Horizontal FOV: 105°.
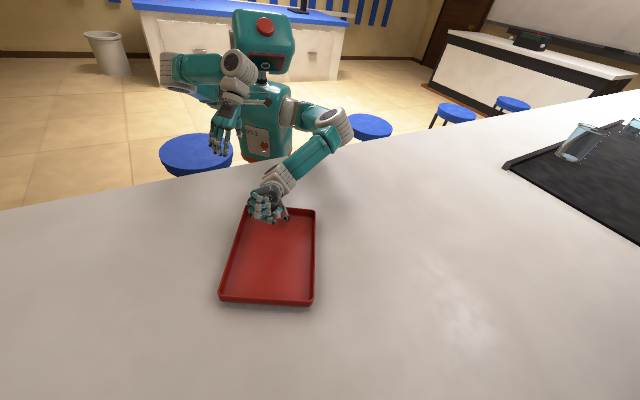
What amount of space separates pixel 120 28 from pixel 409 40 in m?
6.13

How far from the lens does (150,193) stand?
1.874 feet

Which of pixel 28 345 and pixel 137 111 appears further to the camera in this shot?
pixel 137 111

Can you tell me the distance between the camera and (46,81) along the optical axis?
2900 mm

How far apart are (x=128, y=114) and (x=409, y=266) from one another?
3228 millimetres

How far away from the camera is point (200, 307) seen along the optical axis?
0.40 metres

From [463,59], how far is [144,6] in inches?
181.76

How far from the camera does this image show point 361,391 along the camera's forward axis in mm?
351

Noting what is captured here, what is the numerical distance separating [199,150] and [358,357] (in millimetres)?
1433

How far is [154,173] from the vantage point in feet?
6.56

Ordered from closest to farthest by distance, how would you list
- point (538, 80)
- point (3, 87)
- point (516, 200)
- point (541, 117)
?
point (516, 200) < point (541, 117) < point (3, 87) < point (538, 80)

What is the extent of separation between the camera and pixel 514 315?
472 mm

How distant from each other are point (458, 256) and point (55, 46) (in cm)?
535.6

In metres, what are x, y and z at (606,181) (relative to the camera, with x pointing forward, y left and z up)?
(0.923, -1.074, 0.069)

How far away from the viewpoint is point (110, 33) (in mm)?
3219

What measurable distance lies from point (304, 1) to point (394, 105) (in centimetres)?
214.1

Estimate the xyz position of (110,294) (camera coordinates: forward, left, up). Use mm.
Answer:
(398, 339, -153)

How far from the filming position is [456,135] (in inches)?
42.02

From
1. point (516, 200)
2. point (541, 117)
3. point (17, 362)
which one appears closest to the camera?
point (17, 362)

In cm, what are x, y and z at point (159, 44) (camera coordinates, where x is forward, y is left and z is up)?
(293.9, 191.6, 185.7)

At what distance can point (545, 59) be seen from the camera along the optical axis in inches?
131.07

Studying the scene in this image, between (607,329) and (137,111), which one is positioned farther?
(137,111)

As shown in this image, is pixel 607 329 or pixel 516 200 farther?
pixel 516 200
